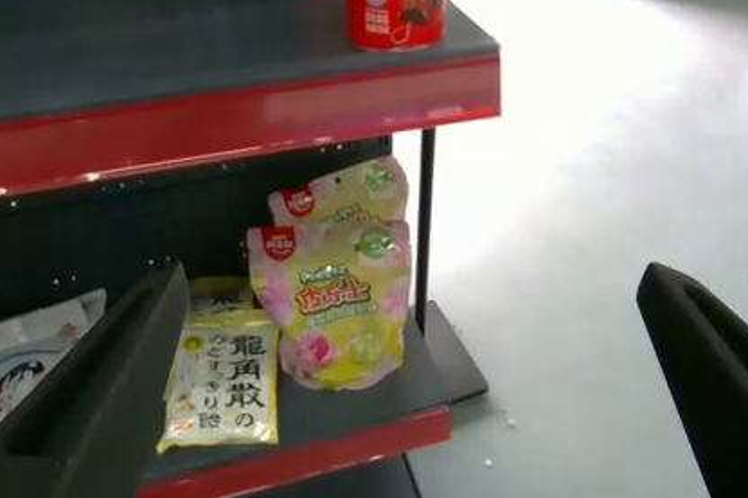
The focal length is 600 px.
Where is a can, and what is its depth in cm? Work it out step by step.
Location: (396, 8)
Endpoints: (349, 15), (445, 15)
Span in pixels = 445 - 349 = 96 px
True span ≈ 6.0 cm
Distance from the camera = focal length × true span / span in pixels = 600 × 6.0 / 96 = 37.5 cm
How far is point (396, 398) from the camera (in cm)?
71.0
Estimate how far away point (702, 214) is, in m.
1.865
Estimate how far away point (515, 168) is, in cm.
201.0
